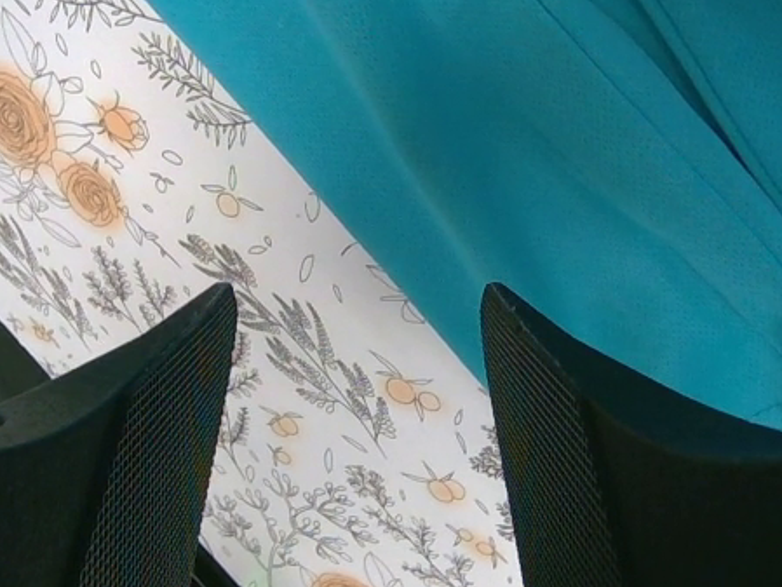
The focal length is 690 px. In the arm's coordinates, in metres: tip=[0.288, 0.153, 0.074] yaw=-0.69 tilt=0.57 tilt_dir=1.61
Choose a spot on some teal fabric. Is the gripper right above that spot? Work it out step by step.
Teal fabric: at (577, 40)
Where the gripper would land: (430, 204)
Offset right in the picture ≈ 0.034 m
Offset up in the picture ≈ 0.047 m
Picture right, in the arm's axes = (cos(yaw), sin(yaw)) = (cos(-0.69), sin(-0.69)) = (0.771, -0.637)
Picture up, in the arm's axes = (-sin(yaw), cos(yaw)) = (0.637, 0.771)
Move = offset right × picture right + offset up × picture up = 0.034 × (0.771, -0.637) + 0.047 × (0.637, 0.771) = (0.056, 0.015) m
New position = tip + move = (0.288, 0.153) + (0.056, 0.015) = (0.344, 0.168) m
Distance to move = √(0.056² + 0.015²) = 0.058 m
Lined up (within 0.02 m)? 0.058 ≥ 0.02, so no
